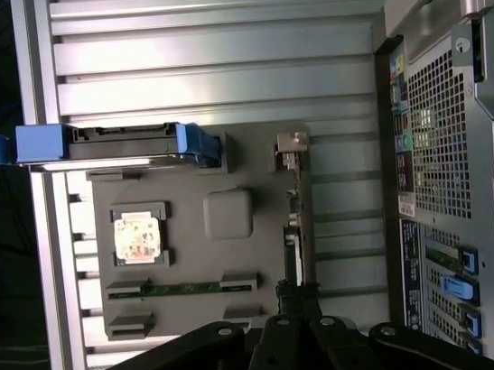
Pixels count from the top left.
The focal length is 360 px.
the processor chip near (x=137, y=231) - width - 4.4 cm
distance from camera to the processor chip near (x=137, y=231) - 34.1 cm
